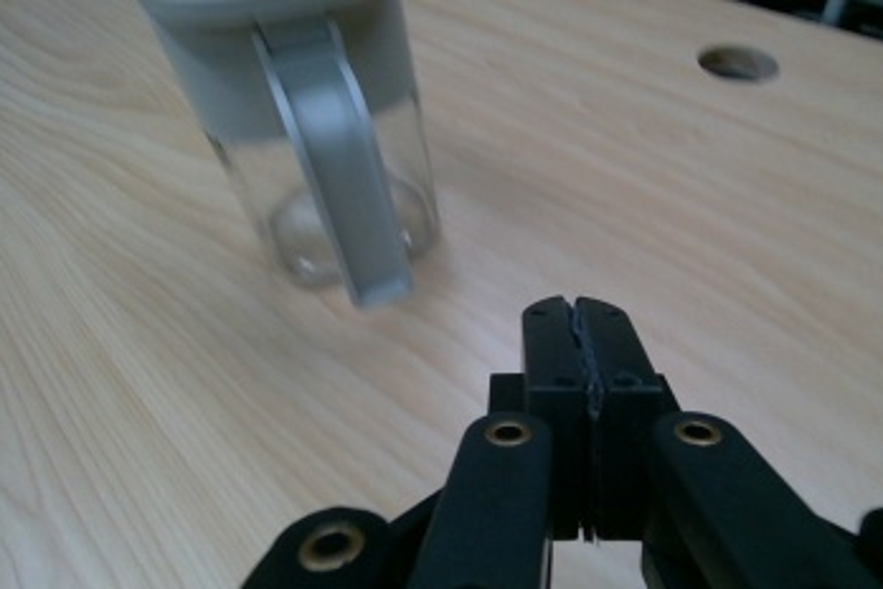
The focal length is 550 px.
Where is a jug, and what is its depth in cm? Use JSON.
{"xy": [290, 67], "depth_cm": 15.1}
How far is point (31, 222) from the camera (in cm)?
25.7
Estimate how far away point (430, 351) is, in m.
0.208
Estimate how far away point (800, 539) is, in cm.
5.2
